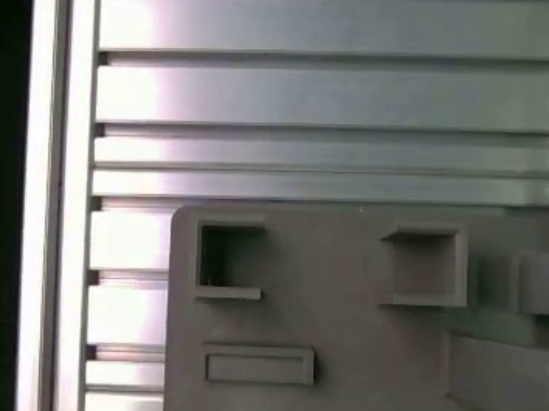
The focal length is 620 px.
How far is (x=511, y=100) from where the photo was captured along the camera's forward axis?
342 millimetres

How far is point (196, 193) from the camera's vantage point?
12.97 inches

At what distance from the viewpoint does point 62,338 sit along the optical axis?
315 millimetres

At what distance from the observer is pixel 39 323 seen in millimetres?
314

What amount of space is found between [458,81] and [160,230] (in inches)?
7.03

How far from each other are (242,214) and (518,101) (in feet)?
0.525

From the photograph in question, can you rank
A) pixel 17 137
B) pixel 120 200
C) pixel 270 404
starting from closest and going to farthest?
1. pixel 270 404
2. pixel 120 200
3. pixel 17 137

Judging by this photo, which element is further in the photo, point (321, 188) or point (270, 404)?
point (321, 188)

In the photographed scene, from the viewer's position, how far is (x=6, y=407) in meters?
1.110

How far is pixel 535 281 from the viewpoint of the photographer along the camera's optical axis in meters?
0.299

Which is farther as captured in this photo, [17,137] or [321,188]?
[17,137]

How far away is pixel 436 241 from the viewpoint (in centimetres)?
30.7

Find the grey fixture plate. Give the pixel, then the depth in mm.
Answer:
(357, 394), 309 mm

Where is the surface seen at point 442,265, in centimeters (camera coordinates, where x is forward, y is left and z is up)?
(29.7, -8.0, -2.9)

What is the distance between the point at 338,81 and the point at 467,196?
0.302 ft

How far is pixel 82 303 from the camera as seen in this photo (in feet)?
1.042

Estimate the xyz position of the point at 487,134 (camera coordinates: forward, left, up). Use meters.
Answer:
(0.340, -0.114, 0.037)

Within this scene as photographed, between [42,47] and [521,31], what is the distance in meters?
0.260
